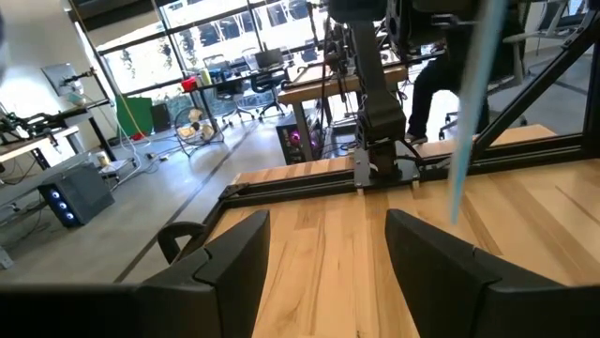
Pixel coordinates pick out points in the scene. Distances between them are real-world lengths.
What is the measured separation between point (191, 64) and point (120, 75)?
3.811 ft

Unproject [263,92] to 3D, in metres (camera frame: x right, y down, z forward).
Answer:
(-0.557, -1.165, 4.440)

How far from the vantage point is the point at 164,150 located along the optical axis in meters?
4.463

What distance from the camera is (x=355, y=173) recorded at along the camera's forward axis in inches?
25.18

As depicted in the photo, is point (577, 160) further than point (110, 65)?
No

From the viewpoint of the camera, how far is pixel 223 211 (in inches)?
27.69

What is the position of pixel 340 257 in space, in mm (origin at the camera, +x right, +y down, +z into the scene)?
(60, 132, 469)

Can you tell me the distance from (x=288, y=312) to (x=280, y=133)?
2.326m

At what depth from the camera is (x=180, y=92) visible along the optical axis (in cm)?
459.2

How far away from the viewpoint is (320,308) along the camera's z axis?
39.4cm

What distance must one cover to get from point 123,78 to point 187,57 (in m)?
1.100

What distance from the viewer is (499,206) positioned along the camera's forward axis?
47.8cm

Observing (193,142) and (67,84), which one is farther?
(193,142)

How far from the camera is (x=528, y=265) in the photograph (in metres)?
0.369

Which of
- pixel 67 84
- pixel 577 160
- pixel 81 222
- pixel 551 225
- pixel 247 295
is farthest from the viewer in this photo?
pixel 67 84

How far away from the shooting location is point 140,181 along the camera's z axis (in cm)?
368.2

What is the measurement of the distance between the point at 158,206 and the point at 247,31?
2.685 m
